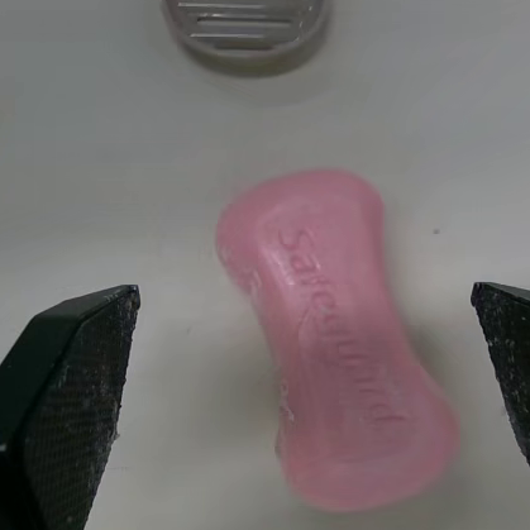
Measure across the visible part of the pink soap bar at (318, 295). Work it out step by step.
Real size ≈ 8.2 cm
Opposite edges: (280, 179), (388, 503)
Size in the image = sqrt((388 - 280)^2 + (503 - 179)^2) = 342 px
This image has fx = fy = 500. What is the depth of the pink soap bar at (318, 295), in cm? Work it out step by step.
Depth = focal length * real size / size in the image = 500 * 8.2 / 342 = 12.0 cm
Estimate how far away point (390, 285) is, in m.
0.142
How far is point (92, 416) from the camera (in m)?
0.075
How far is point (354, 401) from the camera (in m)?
0.115
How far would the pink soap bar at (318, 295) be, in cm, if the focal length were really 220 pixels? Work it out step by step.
Depth = focal length * real size / size in the image = 220 * 8.2 / 342 = 5.3 cm
